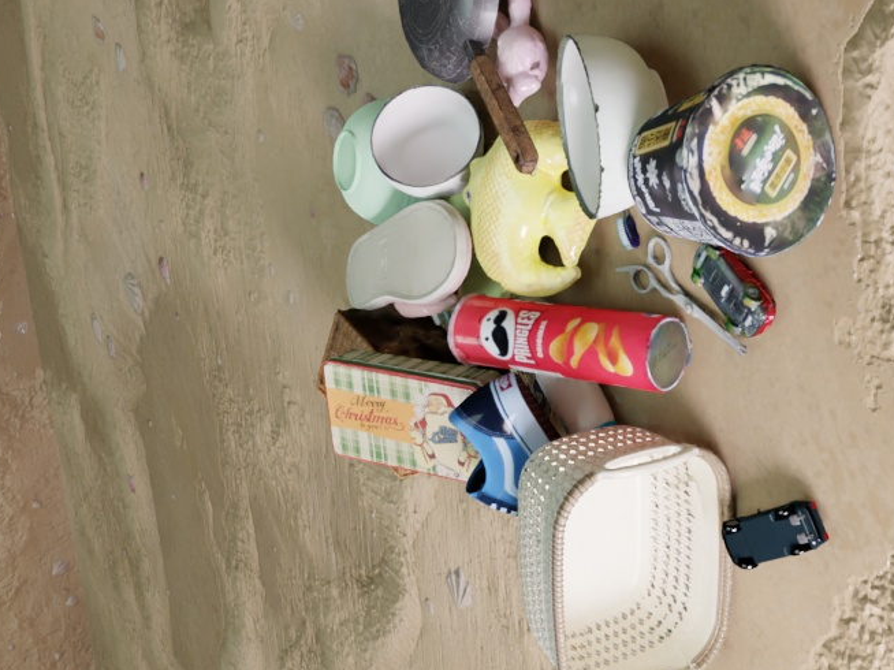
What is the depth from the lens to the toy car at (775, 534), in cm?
106.3
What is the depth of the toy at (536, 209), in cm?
118.6
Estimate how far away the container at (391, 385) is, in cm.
143.1
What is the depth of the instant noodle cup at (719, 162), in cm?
95.0
